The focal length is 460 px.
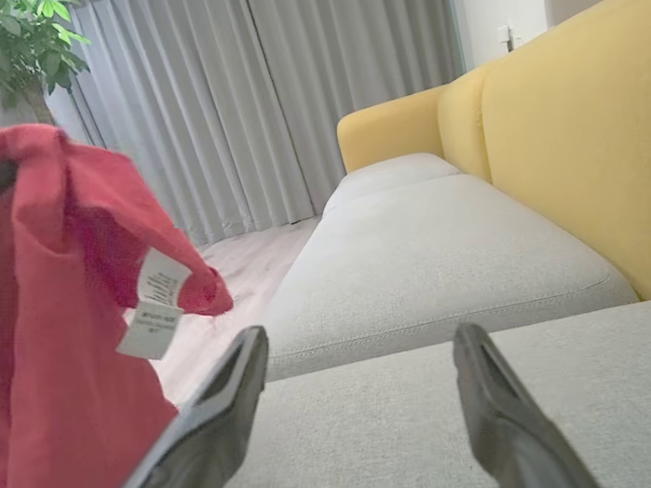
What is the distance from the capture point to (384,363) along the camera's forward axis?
442mm

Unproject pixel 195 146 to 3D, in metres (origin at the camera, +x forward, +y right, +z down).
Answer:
(3.806, -1.020, -0.753)

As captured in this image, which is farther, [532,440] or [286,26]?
[286,26]

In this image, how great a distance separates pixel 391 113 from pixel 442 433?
2577mm

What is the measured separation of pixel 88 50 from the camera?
373.9cm

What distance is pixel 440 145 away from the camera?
2.675 meters

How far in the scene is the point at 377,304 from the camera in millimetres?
636

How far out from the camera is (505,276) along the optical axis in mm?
604

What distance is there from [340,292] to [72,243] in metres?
0.493

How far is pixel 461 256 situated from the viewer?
69.3 centimetres

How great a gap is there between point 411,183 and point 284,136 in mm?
2243

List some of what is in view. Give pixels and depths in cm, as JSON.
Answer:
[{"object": "grey curtains", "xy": [241, 89], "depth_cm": 364.5}, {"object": "potted plant", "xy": [7, 43], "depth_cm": 289.1}, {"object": "red garment", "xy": [35, 349], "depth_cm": 22.0}, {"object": "white care label", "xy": [153, 311], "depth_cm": 25.0}]

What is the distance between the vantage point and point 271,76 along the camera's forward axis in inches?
141.57

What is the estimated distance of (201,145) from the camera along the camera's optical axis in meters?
3.795

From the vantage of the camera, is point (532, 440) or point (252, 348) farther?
point (252, 348)

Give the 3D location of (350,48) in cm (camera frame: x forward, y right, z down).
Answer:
(347.9, 18.7, -138.7)

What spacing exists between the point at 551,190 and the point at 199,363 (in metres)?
1.188
